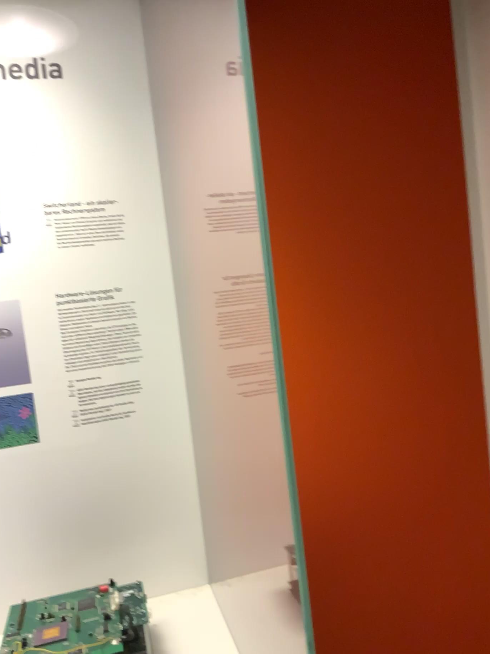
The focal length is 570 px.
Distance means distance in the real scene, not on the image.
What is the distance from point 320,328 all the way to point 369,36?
60 cm

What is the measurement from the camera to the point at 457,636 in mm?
1279

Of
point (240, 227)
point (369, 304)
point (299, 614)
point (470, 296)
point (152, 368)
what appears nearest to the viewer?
point (240, 227)

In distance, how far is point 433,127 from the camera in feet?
3.98

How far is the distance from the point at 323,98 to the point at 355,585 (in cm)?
101

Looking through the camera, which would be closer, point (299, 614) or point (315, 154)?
point (299, 614)

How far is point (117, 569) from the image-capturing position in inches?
33.9

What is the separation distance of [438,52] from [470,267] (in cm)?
46

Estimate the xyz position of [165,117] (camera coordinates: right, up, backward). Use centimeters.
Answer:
(-11, 28, -77)

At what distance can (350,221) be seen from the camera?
1.16 m

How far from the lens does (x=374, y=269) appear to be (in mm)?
1180

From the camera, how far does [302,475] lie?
1150 millimetres

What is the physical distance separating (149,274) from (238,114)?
22cm

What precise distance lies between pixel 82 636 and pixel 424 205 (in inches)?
40.0

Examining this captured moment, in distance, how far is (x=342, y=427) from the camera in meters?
1.17

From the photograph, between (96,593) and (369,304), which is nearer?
(96,593)

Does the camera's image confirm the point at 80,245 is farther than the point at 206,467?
No

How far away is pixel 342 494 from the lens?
119cm

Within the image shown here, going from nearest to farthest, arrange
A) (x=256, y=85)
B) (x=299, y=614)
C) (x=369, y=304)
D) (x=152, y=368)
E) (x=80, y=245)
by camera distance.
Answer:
(x=80, y=245) < (x=152, y=368) < (x=299, y=614) < (x=256, y=85) < (x=369, y=304)

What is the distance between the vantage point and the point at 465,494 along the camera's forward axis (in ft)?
4.19

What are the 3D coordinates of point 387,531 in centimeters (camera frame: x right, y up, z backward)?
(31, -44, -122)

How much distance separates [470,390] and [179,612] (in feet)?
2.54

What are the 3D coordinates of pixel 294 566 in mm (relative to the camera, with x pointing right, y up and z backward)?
(91, -444, -1053)
